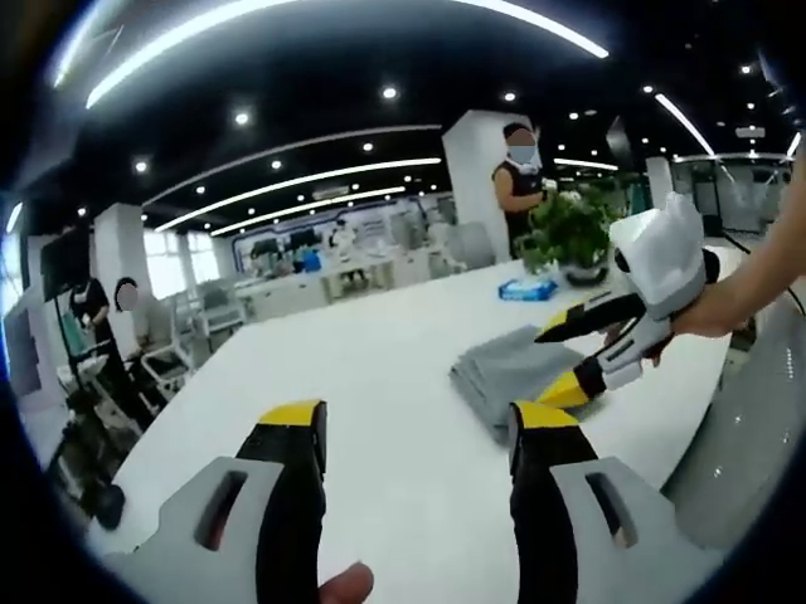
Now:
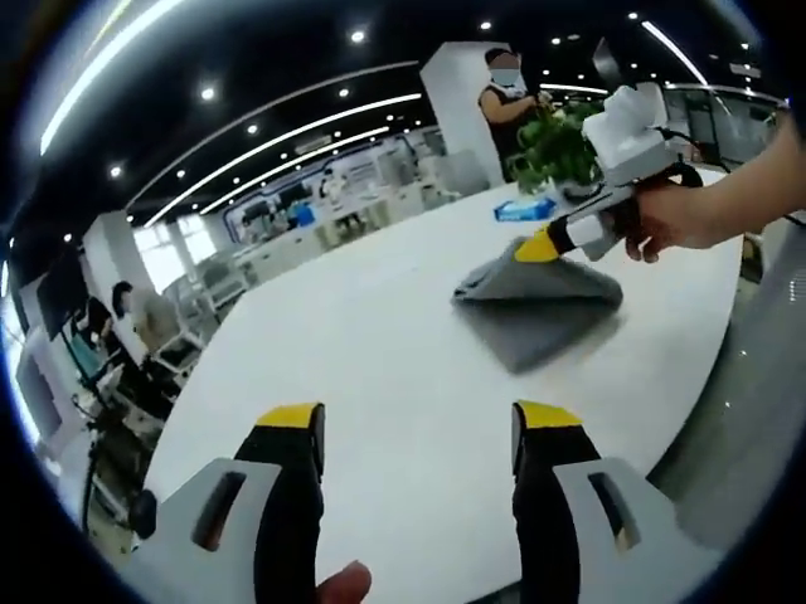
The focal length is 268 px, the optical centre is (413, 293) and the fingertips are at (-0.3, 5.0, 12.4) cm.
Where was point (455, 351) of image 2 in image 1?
[450, 423]
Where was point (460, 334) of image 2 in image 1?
[456, 407]
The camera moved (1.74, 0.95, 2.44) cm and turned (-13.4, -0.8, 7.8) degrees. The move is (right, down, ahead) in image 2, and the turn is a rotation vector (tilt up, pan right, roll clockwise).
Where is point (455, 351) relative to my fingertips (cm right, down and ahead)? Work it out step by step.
Match in image 1: (450, 423)
Lens distortion: small
Without the rotation = (450, 423) rotated by (13.4, 0.8, -7.8) degrees = (463, 347)
Parallax in x = 463 − 455 = 8 px, too small to triangulate
Depth by eye ≈ 32.2 cm
Right of the camera ≈ 5.2 cm
Down from the camera ≈ 7.1 cm
Offset = (right, down, depth) − fingertips = (5.2, 7.1, 32.2) − (-0.3, 5.0, 12.4) = (5.5, 2.1, 19.8) cm
Between the fingers? no
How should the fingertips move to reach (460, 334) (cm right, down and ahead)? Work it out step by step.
Match in image 1: (456, 407)
Lens distortion: small
Without the rotation = (456, 407) rotated by (13.4, 0.8, -7.8) degrees = (467, 332)
Parallax in x = 467 − 460 = 7 px, too small to triangulate
Depth by eye ≈ 35.1 cm
Right of the camera = (x − centre x) × depth ÷ focal length = (460 − 413) × 35.1 ÷ 268 = 6.2 cm
Down from the camera = (y − centre y) × depth ÷ focal length = (334 − 293) × 35.1 ÷ 268 = 5.4 cm
Offset = (right, down, depth) − fingertips = (6.2, 5.4, 35.1) − (-0.3, 5.0, 12.4) = (6.5, 0.4, 22.7) cm
Between the fingers? no
